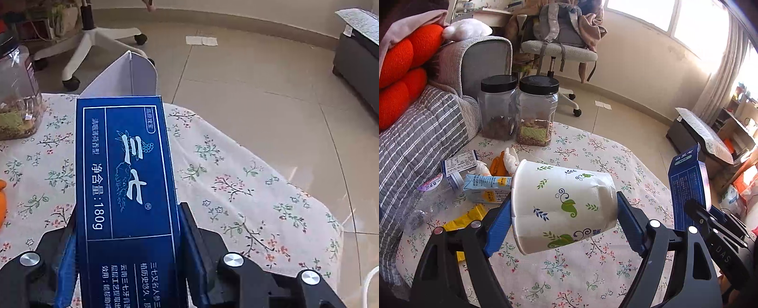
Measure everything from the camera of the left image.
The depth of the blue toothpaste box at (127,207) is 9.8 cm.
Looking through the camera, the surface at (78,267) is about 8.6 cm away.
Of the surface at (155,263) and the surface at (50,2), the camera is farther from the surface at (50,2).
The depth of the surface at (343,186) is 69.6 cm.
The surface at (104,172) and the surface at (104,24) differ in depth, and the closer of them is the surface at (104,172).
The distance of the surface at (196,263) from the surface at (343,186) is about 77.2 cm.
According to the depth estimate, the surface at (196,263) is 8.4 cm from the camera.
